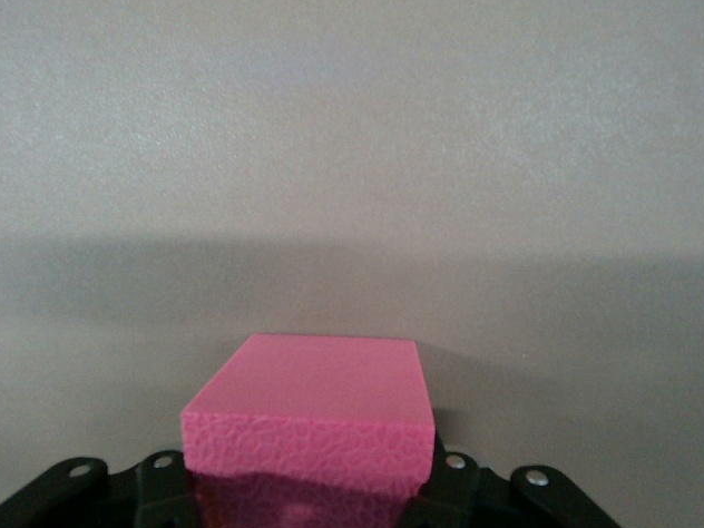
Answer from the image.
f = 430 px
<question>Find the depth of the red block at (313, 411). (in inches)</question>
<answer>It's roughly 4.1 inches from the lens.</answer>
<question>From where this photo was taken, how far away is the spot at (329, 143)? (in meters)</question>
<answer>Looks like 0.145 meters.</answer>
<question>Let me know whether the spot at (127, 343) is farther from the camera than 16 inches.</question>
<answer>No</answer>
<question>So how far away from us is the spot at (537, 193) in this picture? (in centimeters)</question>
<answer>Roughly 14.2 centimeters.</answer>
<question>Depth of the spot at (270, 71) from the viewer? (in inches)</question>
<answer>About 5.7 inches.</answer>
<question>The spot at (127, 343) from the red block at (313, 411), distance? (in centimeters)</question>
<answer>I get 9.4 centimeters.</answer>
